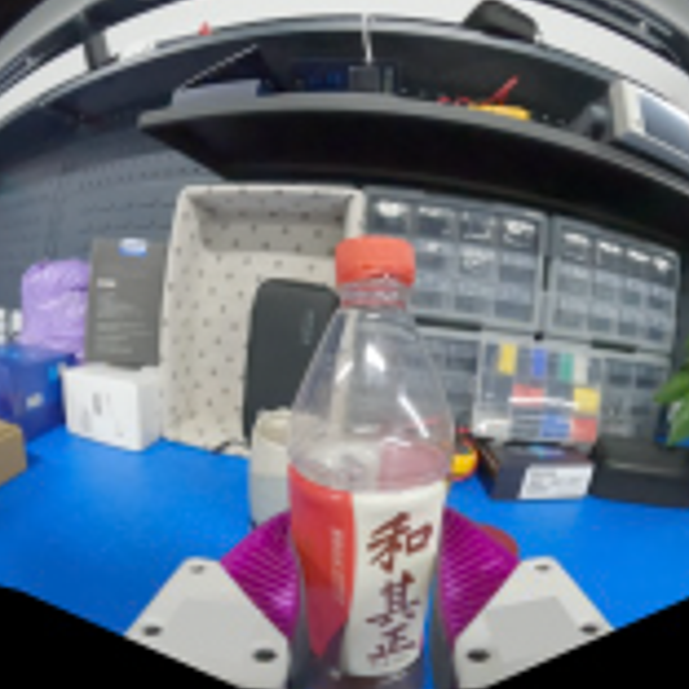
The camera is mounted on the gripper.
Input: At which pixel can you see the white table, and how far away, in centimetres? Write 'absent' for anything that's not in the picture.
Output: absent
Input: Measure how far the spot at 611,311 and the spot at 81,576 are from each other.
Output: 72.9 centimeters
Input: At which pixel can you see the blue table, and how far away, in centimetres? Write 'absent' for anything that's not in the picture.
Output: 112,545, 24.6 centimeters
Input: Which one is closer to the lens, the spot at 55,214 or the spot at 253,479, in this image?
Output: the spot at 253,479
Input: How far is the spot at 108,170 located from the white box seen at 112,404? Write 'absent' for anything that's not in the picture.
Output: 64.8 centimeters
